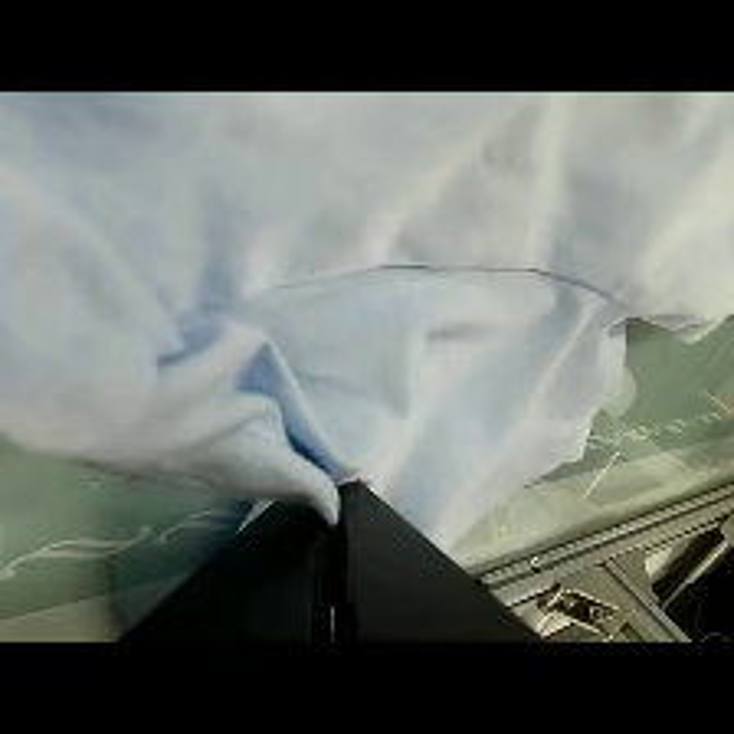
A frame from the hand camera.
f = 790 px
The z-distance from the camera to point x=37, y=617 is 18.5 centimetres.
